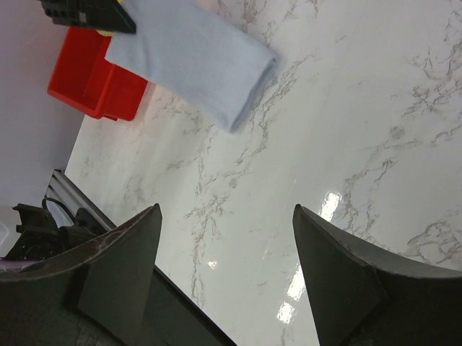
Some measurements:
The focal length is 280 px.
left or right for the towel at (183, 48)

Left

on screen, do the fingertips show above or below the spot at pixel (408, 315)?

Above

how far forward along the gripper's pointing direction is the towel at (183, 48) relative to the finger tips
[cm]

31.1 centimeters

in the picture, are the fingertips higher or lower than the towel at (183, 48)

Lower

